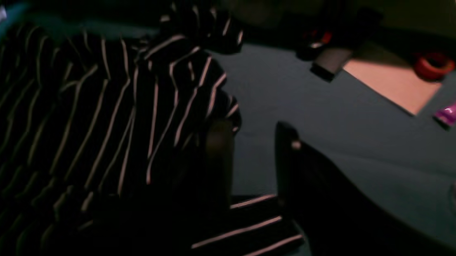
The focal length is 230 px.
I'm wondering whether the red tape roll is less wide than 22 millimetres.
=> no
Measure the straight-line distance from the purple tube near 448,114 to the red tape roll near 435,65.
=> The Euclidean distance from the purple tube near 448,114 to the red tape roll near 435,65 measures 79 millimetres.
